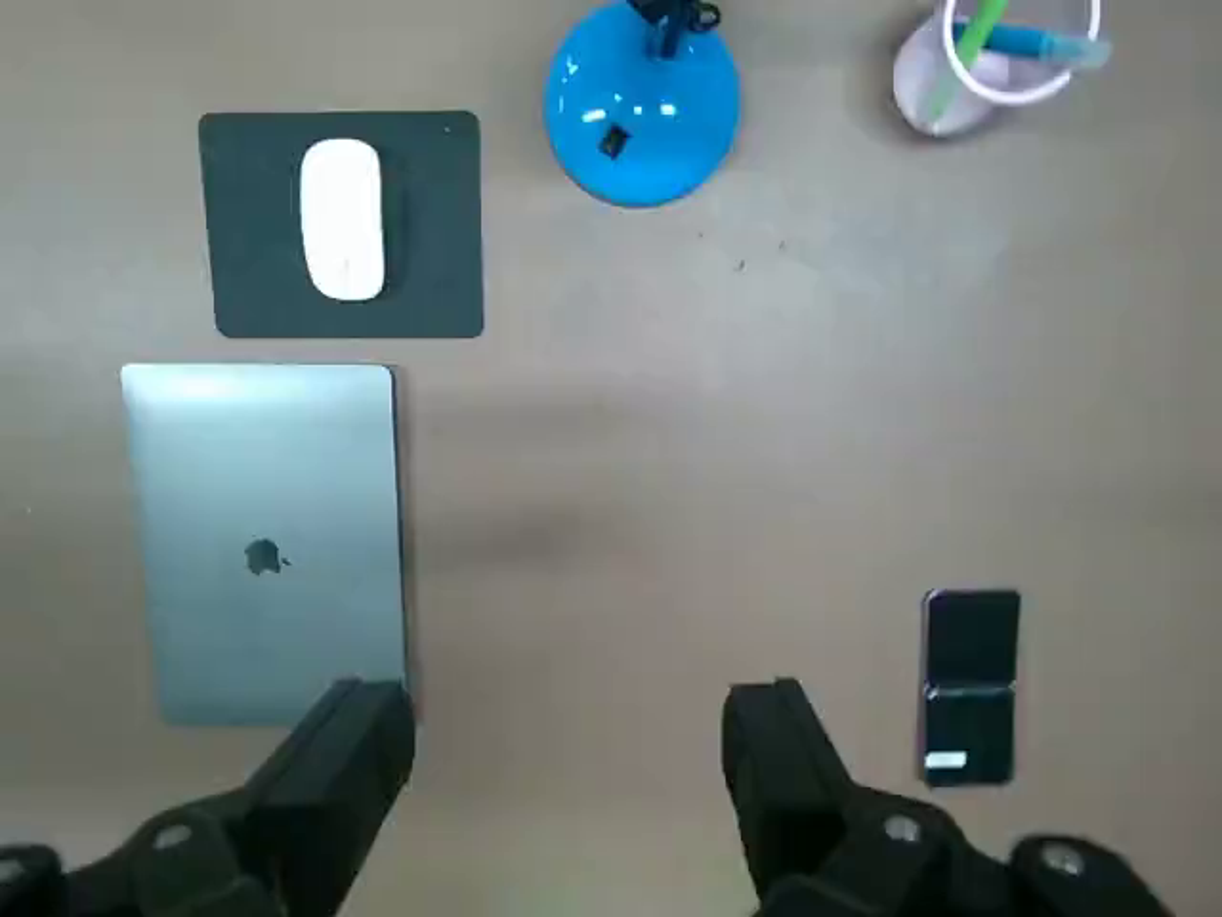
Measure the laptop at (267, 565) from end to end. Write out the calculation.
Actual span ≈ 29.8 cm
Endpoints: (257, 365), (275, 723)
Span in pixels = √((275 − 257)² + (723 − 365)²) = 358 px
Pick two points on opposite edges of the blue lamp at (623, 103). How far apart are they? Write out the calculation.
Actual span ≈ 13.6 cm
Endpoints: (545, 103), (737, 103)
Span in pixels = 737 − 545 = 192 px
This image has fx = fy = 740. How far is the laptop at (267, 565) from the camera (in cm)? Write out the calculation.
Depth = focal length × actual span ÷ span in pixels = 740 × 29.8 ÷ 358 = 61.6 cm
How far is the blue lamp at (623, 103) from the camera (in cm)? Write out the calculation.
Depth = focal length × actual span ÷ span in pixels = 740 × 13.6 ÷ 192 = 52.4 cm
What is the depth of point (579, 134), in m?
0.523
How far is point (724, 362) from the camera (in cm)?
55.3
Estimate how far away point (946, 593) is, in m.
0.573
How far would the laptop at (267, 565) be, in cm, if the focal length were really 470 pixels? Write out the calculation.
Depth = focal length × actual span ÷ span in pixels = 470 × 29.8 ÷ 358 = 39.1 cm
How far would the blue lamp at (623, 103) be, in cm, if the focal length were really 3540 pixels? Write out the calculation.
Depth = focal length × actual span ÷ span in pixels = 3540 × 13.6 ÷ 192 = 250.8 cm
